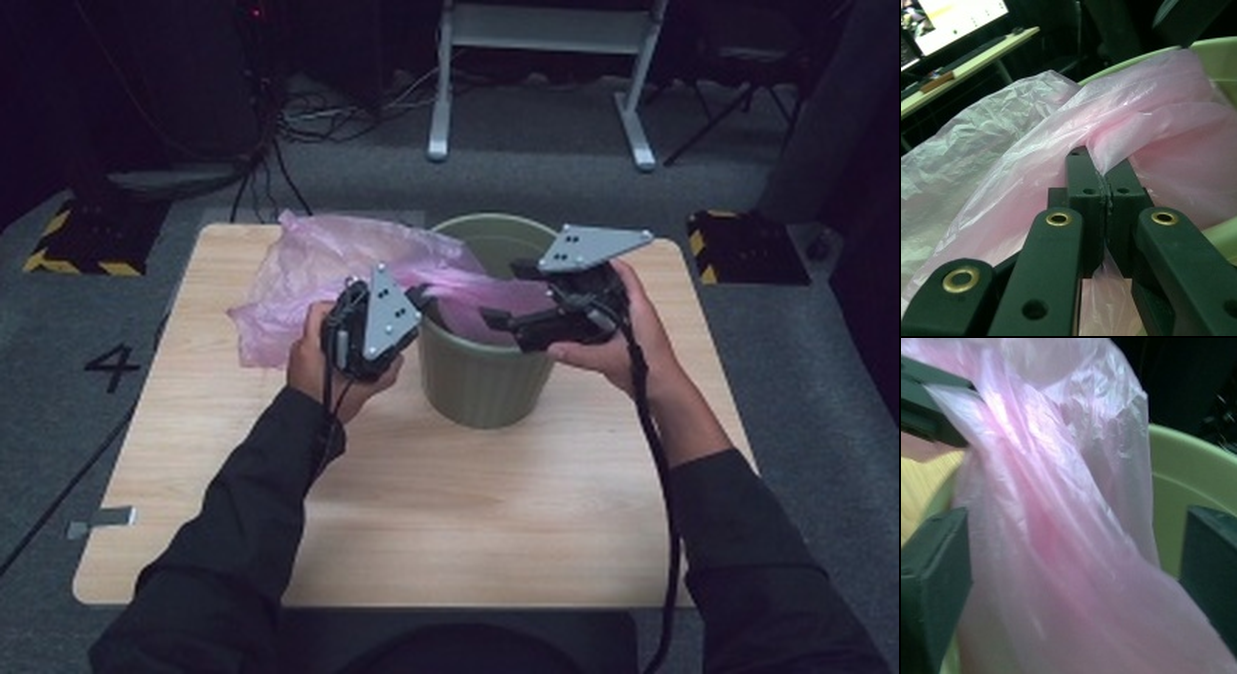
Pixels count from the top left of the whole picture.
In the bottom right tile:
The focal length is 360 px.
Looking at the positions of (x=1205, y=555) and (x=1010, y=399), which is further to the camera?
(x=1010, y=399)

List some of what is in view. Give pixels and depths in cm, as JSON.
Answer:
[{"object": "bag", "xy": [1045, 495], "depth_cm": 10.3}]

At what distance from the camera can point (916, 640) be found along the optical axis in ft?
0.206

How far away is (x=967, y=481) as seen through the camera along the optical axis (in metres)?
0.111

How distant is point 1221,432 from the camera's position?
1809 millimetres

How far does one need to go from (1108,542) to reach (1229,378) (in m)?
1.740

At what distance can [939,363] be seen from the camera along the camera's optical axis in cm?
15.2

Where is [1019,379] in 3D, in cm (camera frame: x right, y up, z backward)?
(-2.0, 5.1, -14.4)

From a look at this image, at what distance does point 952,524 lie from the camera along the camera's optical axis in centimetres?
8.4

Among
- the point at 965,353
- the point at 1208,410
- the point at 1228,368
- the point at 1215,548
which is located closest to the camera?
the point at 1215,548

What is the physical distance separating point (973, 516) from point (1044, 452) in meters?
0.030

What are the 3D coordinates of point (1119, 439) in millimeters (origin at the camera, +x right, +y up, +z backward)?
(18, 24, -128)

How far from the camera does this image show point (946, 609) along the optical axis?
0.073m

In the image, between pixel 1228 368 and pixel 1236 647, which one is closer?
pixel 1236 647

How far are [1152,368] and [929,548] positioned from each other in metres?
1.614

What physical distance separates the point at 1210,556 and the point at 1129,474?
0.043 metres

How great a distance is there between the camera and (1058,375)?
0.500ft

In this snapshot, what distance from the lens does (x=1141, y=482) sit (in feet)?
0.405
